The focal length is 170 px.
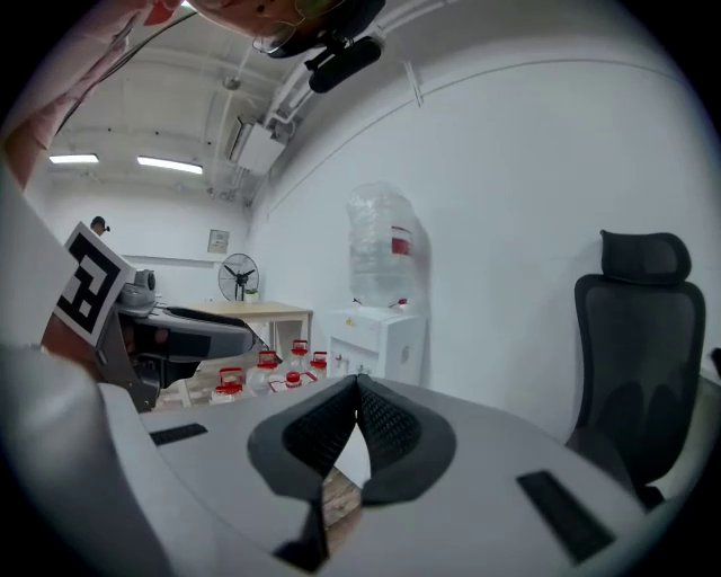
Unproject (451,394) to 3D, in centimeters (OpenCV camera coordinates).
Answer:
(36.1, 40.9, 56.7)

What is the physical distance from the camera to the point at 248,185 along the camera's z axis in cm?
285.4

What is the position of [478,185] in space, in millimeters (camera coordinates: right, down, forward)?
(459, -413, 519)

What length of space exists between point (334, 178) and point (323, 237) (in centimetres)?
48.2

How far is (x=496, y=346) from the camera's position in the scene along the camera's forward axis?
1.576 feet

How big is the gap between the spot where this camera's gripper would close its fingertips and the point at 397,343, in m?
0.43

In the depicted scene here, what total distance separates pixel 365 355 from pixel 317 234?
1.04 meters

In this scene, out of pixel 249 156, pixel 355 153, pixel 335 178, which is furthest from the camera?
pixel 249 156

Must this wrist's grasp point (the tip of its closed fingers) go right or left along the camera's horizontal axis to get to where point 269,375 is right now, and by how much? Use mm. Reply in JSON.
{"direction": "left", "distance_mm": 428}

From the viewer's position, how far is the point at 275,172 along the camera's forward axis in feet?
7.96

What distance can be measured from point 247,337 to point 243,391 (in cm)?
69.6

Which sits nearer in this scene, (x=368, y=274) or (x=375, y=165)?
(x=368, y=274)

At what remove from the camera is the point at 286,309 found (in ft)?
4.13

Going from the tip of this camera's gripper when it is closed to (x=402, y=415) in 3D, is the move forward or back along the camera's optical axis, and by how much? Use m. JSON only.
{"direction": "back", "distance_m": 0.036}

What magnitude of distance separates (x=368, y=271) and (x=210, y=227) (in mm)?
4182

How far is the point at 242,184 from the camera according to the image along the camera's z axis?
9.020 ft

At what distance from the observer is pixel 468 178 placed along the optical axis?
0.54 meters

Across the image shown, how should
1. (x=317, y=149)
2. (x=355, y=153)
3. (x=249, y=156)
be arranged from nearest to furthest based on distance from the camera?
(x=355, y=153)
(x=317, y=149)
(x=249, y=156)

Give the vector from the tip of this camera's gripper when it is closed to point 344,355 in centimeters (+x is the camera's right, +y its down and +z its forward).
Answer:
(-5.1, 18.2, 49.8)

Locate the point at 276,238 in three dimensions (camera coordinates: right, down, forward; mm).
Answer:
(-1052, -674, 1974)

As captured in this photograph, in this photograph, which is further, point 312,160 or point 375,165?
point 312,160

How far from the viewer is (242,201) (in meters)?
3.33

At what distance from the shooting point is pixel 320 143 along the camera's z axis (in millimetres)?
1395

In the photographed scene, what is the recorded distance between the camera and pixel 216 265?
120.00 inches

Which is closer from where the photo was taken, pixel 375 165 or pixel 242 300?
pixel 375 165

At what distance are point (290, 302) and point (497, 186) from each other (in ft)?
5.52

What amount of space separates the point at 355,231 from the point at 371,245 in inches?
3.97
